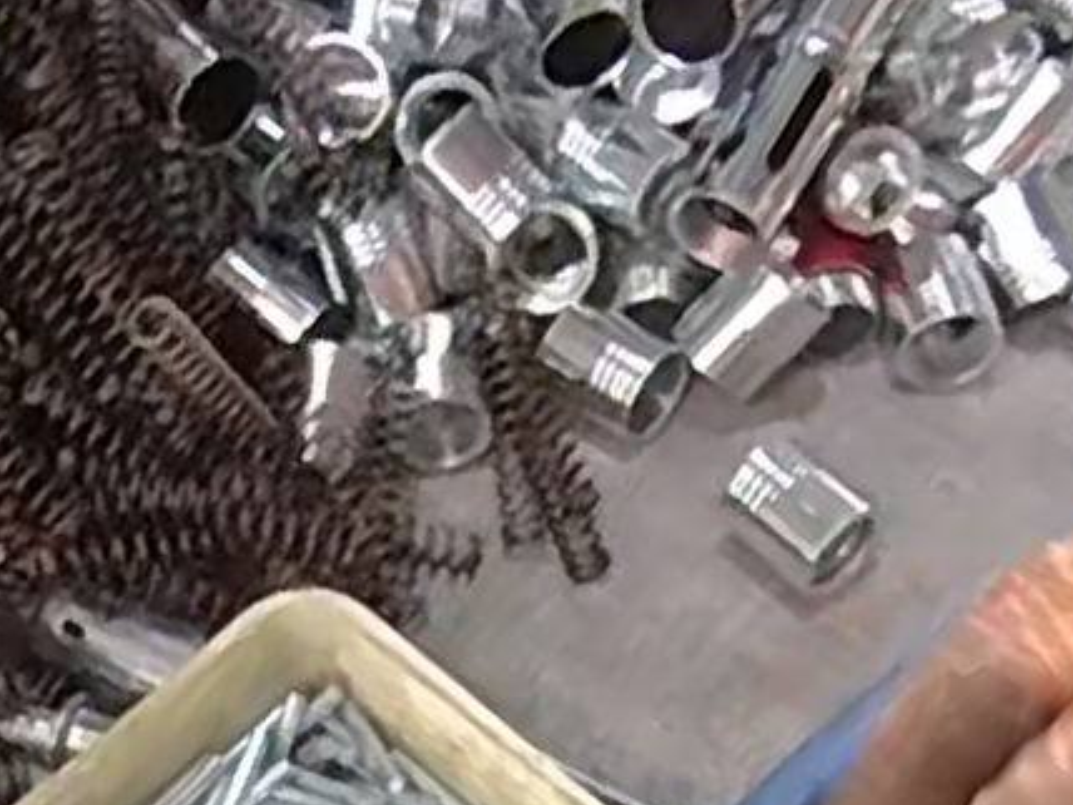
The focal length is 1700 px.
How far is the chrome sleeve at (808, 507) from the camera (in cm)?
44.0
